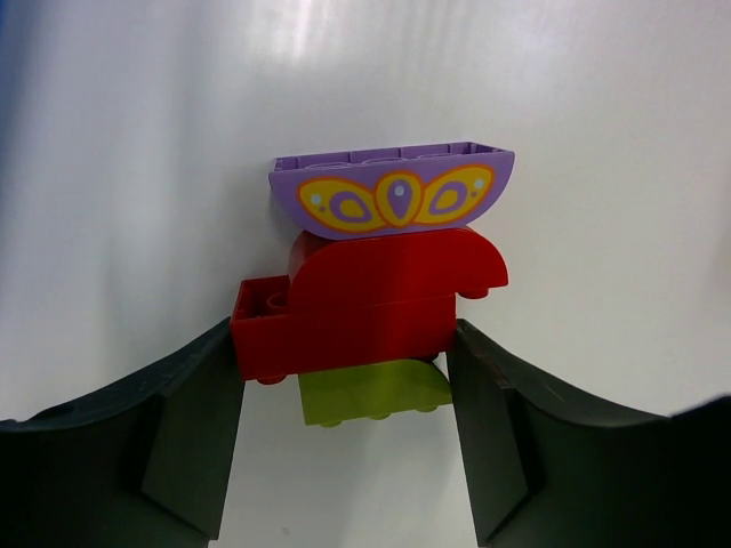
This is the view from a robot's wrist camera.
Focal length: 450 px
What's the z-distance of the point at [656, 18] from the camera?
About 137 mm
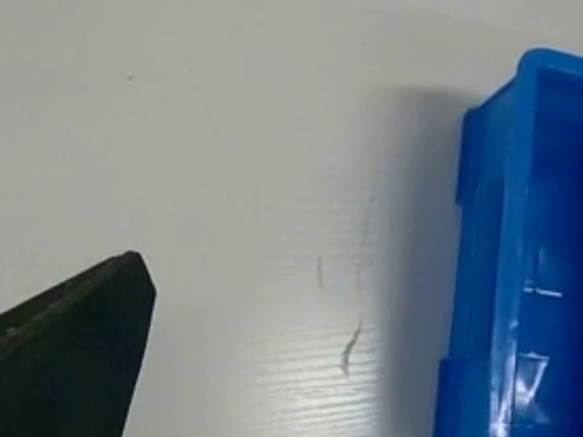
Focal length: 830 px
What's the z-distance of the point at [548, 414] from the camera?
About 419 mm
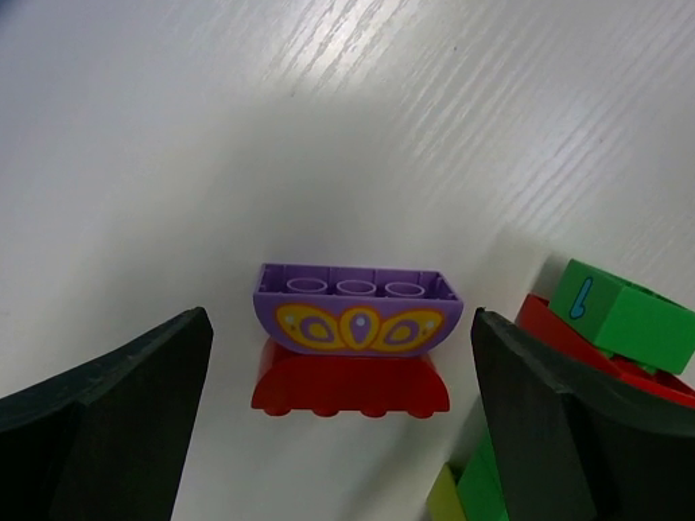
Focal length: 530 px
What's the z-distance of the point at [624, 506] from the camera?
About 64 mm
